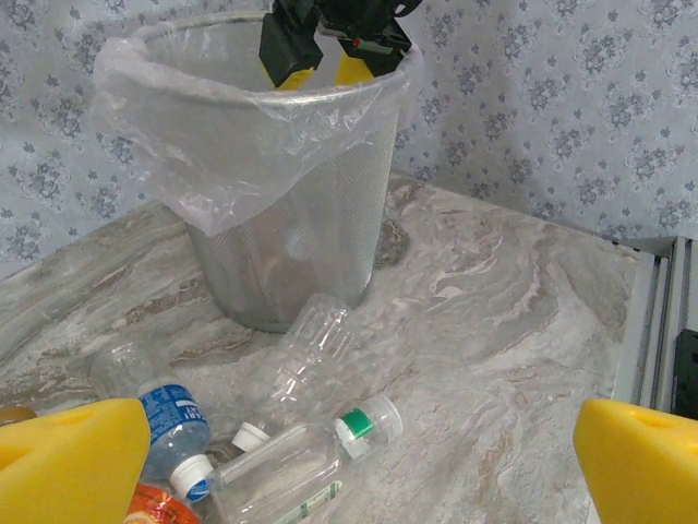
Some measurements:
Q: In the picture, is moving to the blue-labelled bottle at (124, 371) from the centre a move towards or away from the right edge?
A: Away from
Q: If a level laser beam moves downward across the image from its top, which of the white cap at (188, 477) or the blue-labelled bottle at (124, 371) does it cross first?
A: The blue-labelled bottle
